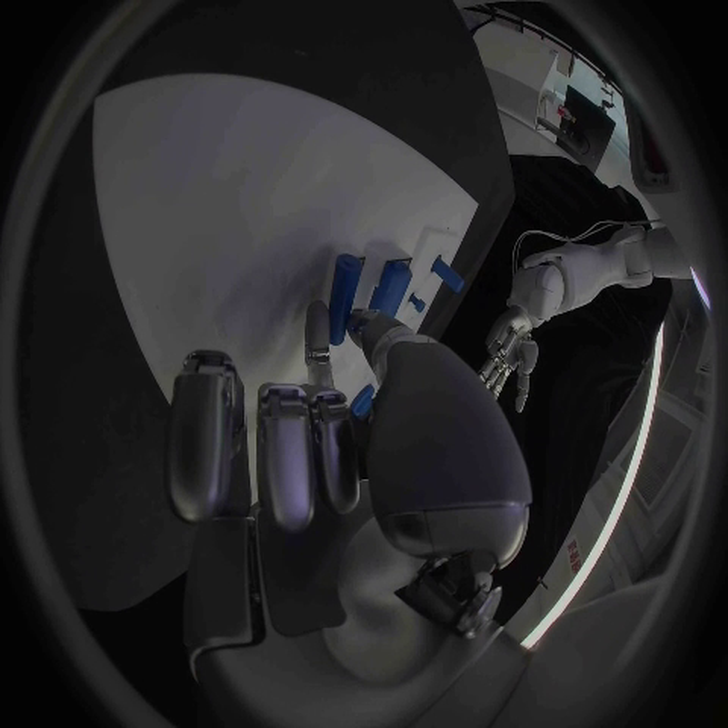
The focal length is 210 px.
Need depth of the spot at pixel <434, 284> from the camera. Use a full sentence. The range from the camera to the spot at pixel <434, 284> is 30.4 centimeters.
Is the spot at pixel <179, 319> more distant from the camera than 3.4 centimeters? yes
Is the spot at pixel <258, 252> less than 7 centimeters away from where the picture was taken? no
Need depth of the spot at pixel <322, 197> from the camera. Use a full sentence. Along the camera's viewing axis, the spot at pixel <322, 197> is 9.4 centimeters out.
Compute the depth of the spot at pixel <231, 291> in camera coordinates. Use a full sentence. The distance from the camera to the spot at pixel <231, 291> is 8.7 centimeters.
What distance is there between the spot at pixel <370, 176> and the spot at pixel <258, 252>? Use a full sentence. The distance from the spot at pixel <370, 176> to the spot at pixel <258, 252> is 7.7 centimeters.
